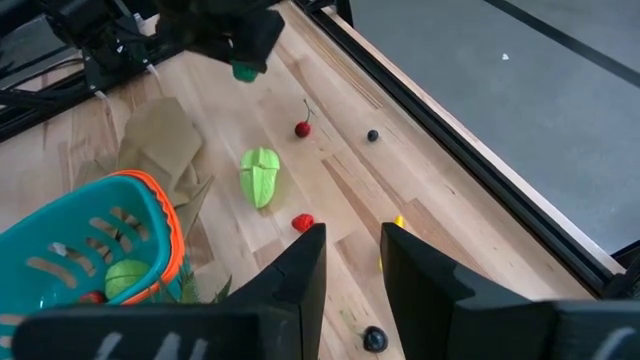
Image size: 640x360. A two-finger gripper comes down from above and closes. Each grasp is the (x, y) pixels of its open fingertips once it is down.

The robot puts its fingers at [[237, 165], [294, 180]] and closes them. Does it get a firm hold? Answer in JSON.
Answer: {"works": true}

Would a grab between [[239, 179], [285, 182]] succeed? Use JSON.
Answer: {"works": true}

